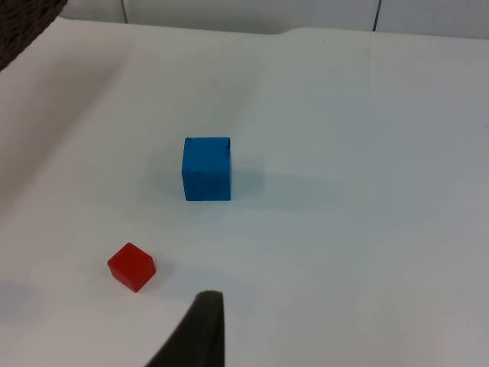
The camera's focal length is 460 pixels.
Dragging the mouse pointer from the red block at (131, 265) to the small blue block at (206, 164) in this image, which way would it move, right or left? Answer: right
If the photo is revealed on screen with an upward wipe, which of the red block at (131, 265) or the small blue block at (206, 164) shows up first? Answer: the red block
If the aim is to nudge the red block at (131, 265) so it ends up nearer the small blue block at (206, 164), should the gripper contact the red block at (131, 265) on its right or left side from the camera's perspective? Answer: left
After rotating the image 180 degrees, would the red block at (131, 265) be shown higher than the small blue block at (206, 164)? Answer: yes
